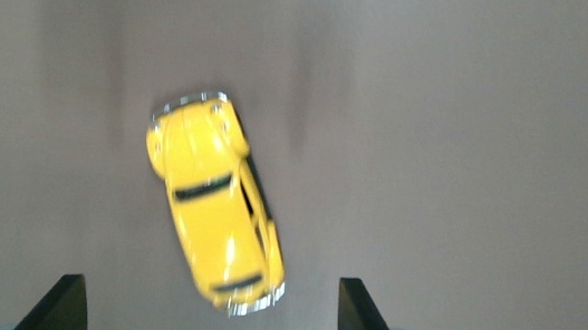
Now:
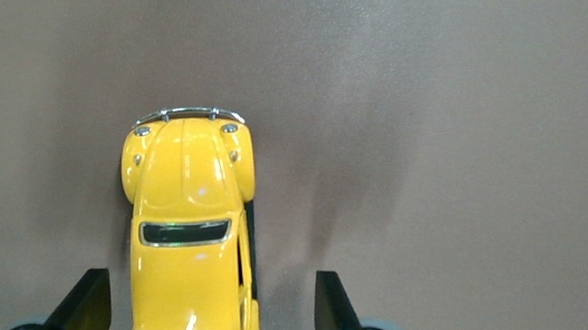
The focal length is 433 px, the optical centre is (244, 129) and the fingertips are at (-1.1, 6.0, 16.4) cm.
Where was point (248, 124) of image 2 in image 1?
[229, 95]
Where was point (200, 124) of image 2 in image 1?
[194, 109]
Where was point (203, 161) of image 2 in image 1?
[203, 137]
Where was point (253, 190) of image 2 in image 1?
[245, 145]
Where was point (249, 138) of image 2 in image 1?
[232, 110]
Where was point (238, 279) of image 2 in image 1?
[248, 210]
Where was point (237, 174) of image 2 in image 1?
[229, 138]
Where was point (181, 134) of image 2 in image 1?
[183, 121]
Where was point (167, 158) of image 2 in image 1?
[178, 142]
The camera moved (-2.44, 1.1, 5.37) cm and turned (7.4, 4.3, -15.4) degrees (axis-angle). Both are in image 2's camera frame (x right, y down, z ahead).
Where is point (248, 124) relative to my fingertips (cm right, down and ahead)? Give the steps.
In image 1: (229, 95)
Lens distortion: small
With the camera's turn undone = (229, 95) rotated by (-7.4, -4.3, 15.4) degrees = (199, 143)
Parallax in x = 199 − 248 = -49 px
Pixels from centre = 199 − 244 = -45 px
Depth = (focal length × move right − pixels from centre × move ahead) / parallax = (433 × (-2.44) − (-45) × 5.37) / (-49) = (-1056.52 − (-241.65)) / (-49) = -814.87 / (-49) = 16.6 cm
Right of the camera = (x − centre x) × depth / focal length = (248 − 244) × 16.6 / 433 = 0.2 cm
Down from the camera = (y − centre y) × depth / focal length = (124 − 129) × 16.6 / 433 = -0.2 cm
Offset = (right, down, depth) − fingertips = (0.2, -0.2, 16.6) − (-1.1, 6.0, 16.4) = (1.3, -6.2, 0.2) cm
Between the fingers? no
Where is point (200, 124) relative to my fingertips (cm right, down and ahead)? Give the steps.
In image 1: (194, 109)
Lens distortion: small
With the camera's turn undone = (194, 109) rotated by (-7.4, -4.3, 15.4) degrees = (161, 147)
Parallax in x = 161 − 200 = -39 px
Pixels from centre = 161 − 244 = -83 px
Depth = (focal length × move right − pixels from centre × move ahead) / parallax = (433 × (-2.44) − (-83) × 5.37) / (-39) = (-1056.52 − (-445.71)) / (-39) = -610.81 / (-39) = 15.7 cm
Right of the camera = (x − centre x) × depth / focal length = (200 − 244) × 15.7 / 433 = -1.6 cm
Down from the camera = (y − centre y) × depth / focal length = (124 − 129) × 15.7 / 433 = -0.2 cm
Offset = (right, down, depth) − fingertips = (-1.6, -0.2, 15.7) − (-1.1, 6.0, 16.4) = (-0.5, -6.2, -0.7) cm
Between the fingers? no
